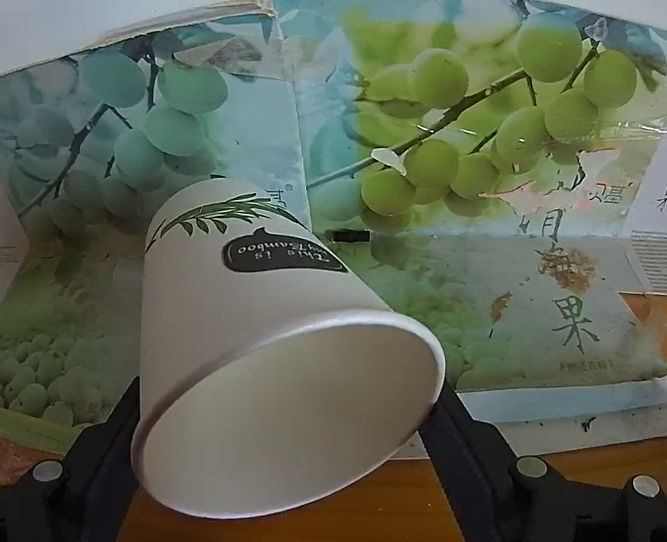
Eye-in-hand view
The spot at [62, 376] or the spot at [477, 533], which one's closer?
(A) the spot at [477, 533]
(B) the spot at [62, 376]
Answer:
(A) the spot at [477, 533]
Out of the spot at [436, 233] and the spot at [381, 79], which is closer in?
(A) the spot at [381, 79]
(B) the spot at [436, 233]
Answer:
(A) the spot at [381, 79]
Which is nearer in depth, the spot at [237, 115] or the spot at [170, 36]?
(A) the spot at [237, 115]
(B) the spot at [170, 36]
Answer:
(B) the spot at [170, 36]
